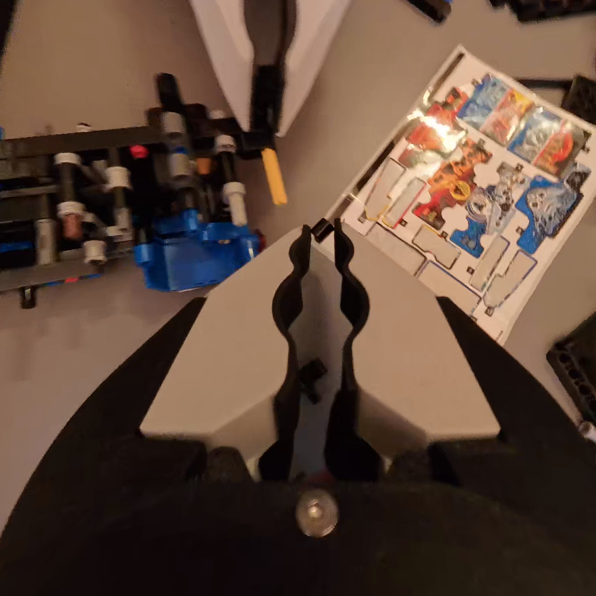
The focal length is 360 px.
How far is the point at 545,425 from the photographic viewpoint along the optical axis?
6.4cm

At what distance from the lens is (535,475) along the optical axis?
5.8 centimetres

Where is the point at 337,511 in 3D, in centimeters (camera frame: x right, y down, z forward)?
(0.6, 2.9, 5.4)

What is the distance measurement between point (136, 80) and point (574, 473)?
0.770ft

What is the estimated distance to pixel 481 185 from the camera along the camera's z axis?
7.16 inches

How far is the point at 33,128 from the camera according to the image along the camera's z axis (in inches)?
7.27

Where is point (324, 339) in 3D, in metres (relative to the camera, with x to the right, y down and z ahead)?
(0.014, 0.018, 0.174)

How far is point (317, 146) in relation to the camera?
0.606 ft

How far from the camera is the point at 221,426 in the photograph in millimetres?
68

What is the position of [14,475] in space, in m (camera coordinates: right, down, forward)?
(-0.116, 0.071, 0.168)

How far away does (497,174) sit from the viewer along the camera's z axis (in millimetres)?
182

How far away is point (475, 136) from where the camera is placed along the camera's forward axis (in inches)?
7.23

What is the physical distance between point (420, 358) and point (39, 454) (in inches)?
6.70

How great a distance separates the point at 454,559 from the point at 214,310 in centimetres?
6.7

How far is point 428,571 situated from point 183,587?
0.097 feet

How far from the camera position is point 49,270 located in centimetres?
13.7
